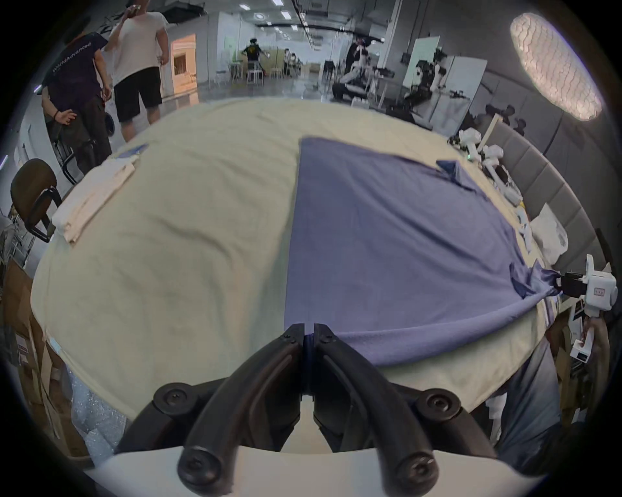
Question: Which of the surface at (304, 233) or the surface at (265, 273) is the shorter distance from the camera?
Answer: The surface at (265, 273).

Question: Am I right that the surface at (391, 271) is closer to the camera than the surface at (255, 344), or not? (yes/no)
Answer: No.

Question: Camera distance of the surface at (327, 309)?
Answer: 18.1 cm.

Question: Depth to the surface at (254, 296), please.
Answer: 17.9 cm.

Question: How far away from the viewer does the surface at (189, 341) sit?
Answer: 14.0 cm.

